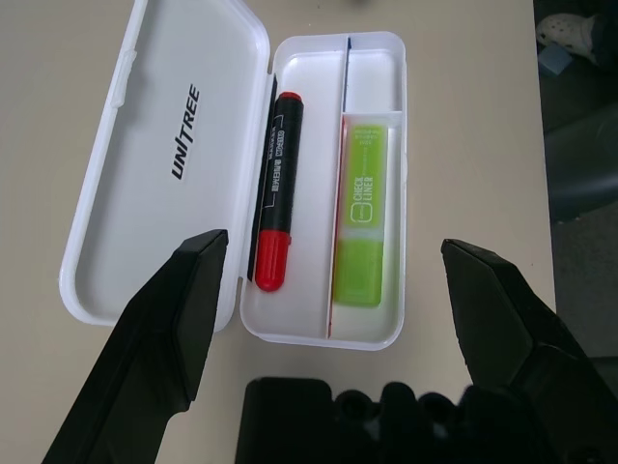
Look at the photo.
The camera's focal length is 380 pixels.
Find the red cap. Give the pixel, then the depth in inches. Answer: x=273, y=261, 8.2in
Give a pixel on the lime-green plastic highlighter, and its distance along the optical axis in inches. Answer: x=362, y=222, 8.1in
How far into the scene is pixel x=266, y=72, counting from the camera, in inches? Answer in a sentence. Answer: Pixel x=266, y=72 sits 9.8in from the camera.
